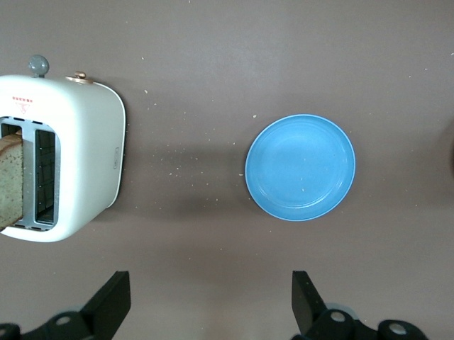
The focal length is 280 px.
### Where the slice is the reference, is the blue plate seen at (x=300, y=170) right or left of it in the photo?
right

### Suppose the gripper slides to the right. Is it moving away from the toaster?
yep

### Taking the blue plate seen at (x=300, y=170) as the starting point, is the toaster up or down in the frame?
up

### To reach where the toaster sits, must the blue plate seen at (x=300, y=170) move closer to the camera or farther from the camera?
closer

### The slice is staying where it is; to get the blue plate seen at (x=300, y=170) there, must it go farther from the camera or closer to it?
closer

